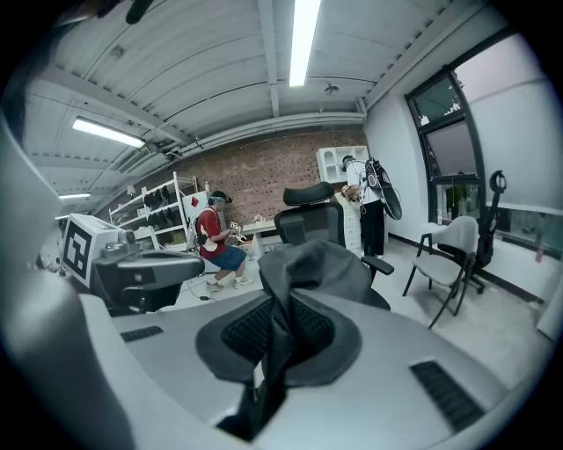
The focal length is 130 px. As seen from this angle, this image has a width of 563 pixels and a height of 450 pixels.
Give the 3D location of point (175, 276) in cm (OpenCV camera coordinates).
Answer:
(-12.1, 6.2, 12.2)

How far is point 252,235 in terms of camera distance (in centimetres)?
217.8

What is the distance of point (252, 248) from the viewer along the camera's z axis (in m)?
2.051

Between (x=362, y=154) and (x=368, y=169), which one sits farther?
(x=362, y=154)

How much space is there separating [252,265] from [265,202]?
1.221 meters

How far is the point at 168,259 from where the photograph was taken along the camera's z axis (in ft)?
0.416

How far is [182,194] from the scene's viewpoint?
2059 millimetres

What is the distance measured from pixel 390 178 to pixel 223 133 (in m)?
3.124

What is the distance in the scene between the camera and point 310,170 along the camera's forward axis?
2455 mm

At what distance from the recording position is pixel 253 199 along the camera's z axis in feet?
8.464

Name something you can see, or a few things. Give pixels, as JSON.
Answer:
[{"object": "cloth", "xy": [310, 264]}]

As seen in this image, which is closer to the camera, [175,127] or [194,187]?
[175,127]

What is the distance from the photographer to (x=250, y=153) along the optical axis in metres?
2.416

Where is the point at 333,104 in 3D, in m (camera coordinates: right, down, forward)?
(1.017, -2.311, 1.977)

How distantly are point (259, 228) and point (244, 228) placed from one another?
1.183ft

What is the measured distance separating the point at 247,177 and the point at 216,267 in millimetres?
1816

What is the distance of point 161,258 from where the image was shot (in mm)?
126

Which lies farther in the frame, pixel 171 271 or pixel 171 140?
pixel 171 140
